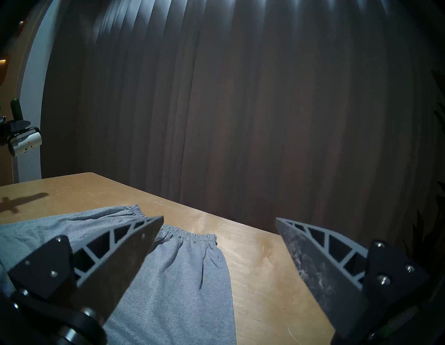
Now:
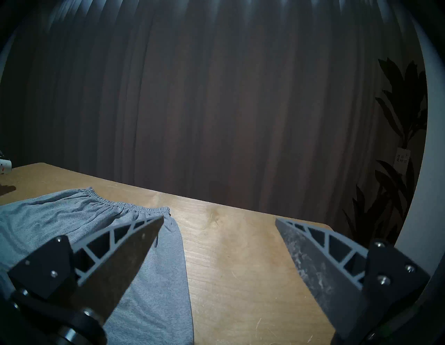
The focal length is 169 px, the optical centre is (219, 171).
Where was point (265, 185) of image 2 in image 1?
[319, 207]
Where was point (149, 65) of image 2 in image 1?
[197, 79]
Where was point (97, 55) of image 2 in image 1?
[147, 70]
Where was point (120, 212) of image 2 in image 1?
[164, 237]
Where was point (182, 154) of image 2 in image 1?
[228, 168]
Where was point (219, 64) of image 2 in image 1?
[268, 75]
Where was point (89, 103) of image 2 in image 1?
[141, 116]
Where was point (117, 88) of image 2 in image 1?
[168, 102]
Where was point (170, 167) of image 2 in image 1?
[216, 180]
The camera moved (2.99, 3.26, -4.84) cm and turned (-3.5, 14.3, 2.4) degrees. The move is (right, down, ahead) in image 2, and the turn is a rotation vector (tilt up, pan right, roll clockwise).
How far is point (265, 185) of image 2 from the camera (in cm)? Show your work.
In image 1: (319, 207)
Lens distortion: small
Without the rotation = (319, 207) rotated by (3.5, -14.3, -2.4) degrees = (269, 190)
Disparity in y = 190 − 185 = 5 px, too small to triangulate
Depth ≈ 110.2 cm
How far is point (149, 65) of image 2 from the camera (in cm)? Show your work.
In image 1: (197, 79)
Lens distortion: too large to triangulate
Depth ≈ 109.9 cm
